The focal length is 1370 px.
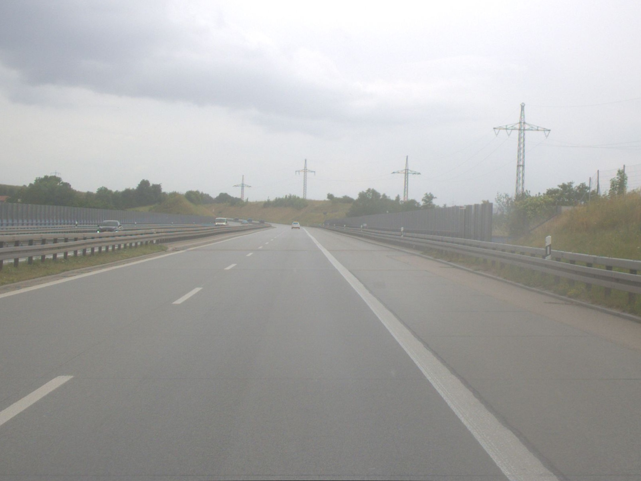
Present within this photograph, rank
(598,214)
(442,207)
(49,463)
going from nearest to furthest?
(49,463) → (598,214) → (442,207)

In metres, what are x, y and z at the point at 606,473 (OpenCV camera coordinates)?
(1.72, 1.39, 8.28)

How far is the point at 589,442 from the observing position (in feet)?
31.4

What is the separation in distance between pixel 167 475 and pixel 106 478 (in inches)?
14.1

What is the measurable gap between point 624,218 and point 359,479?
33.6 metres

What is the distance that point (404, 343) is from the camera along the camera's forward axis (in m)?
17.0

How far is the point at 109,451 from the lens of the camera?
902 centimetres

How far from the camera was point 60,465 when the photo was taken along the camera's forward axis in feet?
28.0

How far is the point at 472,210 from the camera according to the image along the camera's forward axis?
64.5 meters

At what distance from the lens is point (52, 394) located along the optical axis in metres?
11.9

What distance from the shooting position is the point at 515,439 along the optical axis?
9.60 m

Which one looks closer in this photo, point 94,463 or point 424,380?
point 94,463

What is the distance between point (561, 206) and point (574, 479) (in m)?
48.5

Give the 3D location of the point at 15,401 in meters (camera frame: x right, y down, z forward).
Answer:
(-2.53, 1.33, 11.38)

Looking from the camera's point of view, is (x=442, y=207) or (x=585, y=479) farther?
(x=442, y=207)

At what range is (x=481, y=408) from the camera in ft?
36.6

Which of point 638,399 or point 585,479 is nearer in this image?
point 585,479

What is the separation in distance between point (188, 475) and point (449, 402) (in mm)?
3900

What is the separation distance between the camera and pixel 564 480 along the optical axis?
814cm

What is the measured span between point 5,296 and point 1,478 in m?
18.6

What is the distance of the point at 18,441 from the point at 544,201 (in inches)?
1869

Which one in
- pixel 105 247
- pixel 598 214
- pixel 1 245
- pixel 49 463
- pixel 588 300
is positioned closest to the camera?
pixel 49 463

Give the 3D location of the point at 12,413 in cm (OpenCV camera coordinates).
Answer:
(-244, 136, 1085)
